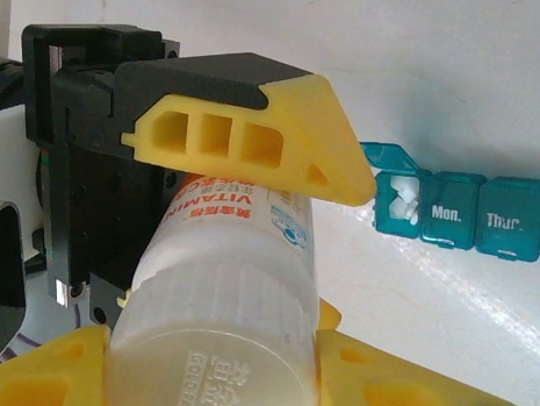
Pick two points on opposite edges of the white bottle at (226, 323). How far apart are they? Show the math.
Actual span: about 3.8 cm
Edge pixels: (118, 322), (315, 324)
Span in pixels = sqrt((315 - 118)^2 + (324 - 322)^2) = 197 px
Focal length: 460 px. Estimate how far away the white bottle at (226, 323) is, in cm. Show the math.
Distance from the camera = focal length * actual span / span in pixels = 460 * 3.8 / 197 = 8.9 cm
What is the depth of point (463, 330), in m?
0.278
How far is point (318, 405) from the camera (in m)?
0.077
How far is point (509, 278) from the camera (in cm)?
25.4
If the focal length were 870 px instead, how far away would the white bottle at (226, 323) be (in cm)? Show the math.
Distance from the camera = focal length * actual span / span in pixels = 870 * 3.8 / 197 = 16.8 cm
